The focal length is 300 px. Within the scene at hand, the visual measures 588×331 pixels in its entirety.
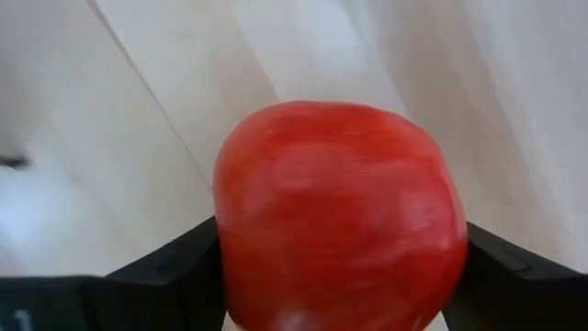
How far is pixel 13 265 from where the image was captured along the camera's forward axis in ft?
0.45

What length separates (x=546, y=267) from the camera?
6.2 cm

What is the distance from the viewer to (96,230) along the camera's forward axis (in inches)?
5.26

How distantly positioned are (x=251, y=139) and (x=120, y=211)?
0.09 metres

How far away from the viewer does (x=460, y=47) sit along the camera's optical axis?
0.12m

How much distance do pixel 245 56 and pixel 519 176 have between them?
0.422 feet

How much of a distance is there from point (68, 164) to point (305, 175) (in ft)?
0.39

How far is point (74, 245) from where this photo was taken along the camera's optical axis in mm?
135

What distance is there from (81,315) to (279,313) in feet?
0.12

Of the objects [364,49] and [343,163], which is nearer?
[343,163]

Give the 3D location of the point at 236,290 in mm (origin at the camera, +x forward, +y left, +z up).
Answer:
(71, 15, -29)

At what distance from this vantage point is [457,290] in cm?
7.6

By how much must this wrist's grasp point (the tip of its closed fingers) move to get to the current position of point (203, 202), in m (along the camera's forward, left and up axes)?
(0.023, 0.052, 0.003)

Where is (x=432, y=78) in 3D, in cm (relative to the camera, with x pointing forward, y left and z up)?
(12.2, -5.5, 3.7)

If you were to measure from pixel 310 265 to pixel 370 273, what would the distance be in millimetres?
13

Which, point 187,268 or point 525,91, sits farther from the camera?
point 525,91

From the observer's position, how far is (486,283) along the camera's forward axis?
6.6 cm

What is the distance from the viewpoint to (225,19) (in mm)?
117

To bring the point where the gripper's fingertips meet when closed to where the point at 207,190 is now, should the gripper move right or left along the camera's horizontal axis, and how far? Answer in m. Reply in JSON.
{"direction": "left", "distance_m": 0.050}

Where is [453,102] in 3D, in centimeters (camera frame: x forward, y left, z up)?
(12.4, -6.5, 2.7)

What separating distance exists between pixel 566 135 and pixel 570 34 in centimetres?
4.1

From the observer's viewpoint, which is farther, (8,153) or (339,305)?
(8,153)

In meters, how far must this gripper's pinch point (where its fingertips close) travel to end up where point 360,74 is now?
0.06

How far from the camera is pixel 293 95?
0.403 feet

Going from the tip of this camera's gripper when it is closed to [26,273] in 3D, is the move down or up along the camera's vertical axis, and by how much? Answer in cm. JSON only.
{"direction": "down", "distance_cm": 3.1}
